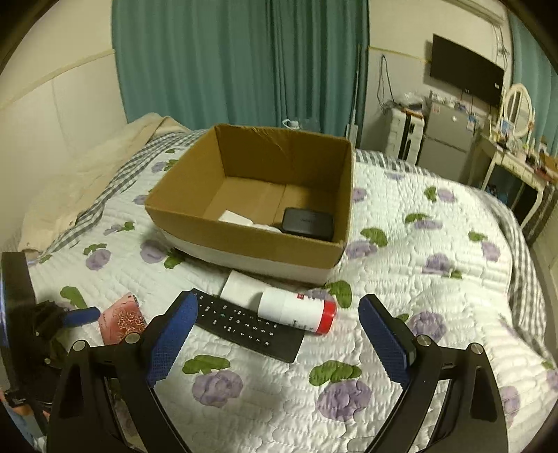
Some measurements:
Query: Is the point at column 424, row 124 nearer the camera than the point at column 136, row 243, or is it the reverse? Reply in plain English.
Result: Between the point at column 424, row 124 and the point at column 136, row 243, the lens is nearest to the point at column 136, row 243.
Query: How far does the point at column 155, row 264 lie from the point of view of this shot? In meters, please. Reply in plain English.
Result: In this image, the depth of the point at column 155, row 264 is roughly 0.243 metres.
Query: What is the distance between the camera and the point at column 189, row 370? In meters, please. Reply in plain English.
Result: The distance between the lens and the point at column 189, row 370 is 0.164 metres.
Query: Is the black rounded-rectangle case at column 307, row 223 less than 0.1 metres out from the lens? Write 1 for yes and 0 for no.
Result: 0
